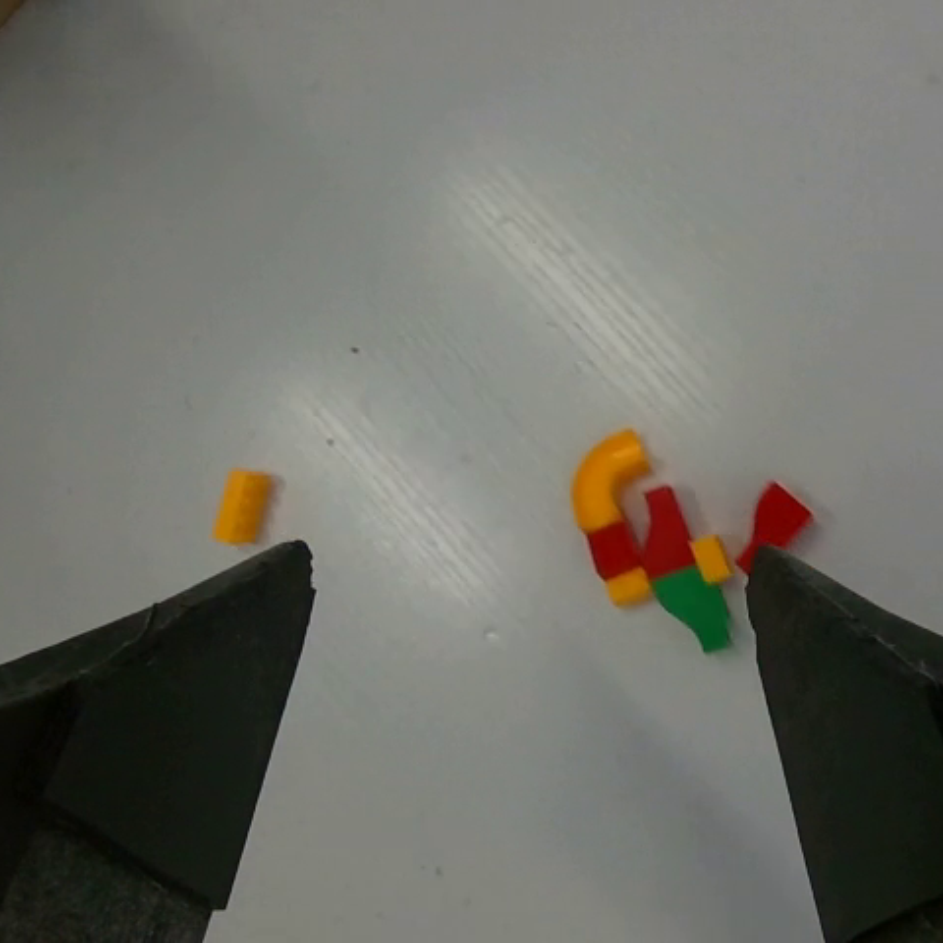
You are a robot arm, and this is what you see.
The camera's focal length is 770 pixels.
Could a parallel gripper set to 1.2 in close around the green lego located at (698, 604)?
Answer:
Yes.
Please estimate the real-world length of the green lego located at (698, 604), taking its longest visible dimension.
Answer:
Approx. 1.2 in.
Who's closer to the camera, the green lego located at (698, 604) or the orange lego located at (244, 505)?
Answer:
The green lego.
